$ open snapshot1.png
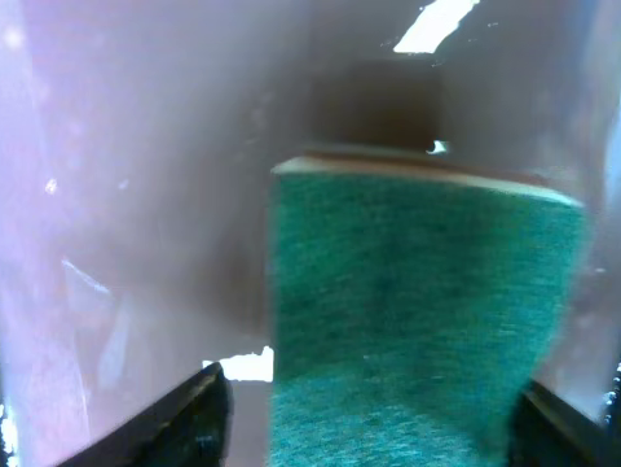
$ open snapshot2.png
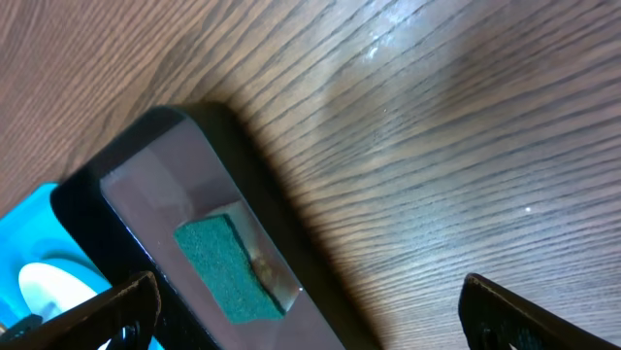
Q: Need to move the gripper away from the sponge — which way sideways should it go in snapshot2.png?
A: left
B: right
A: B
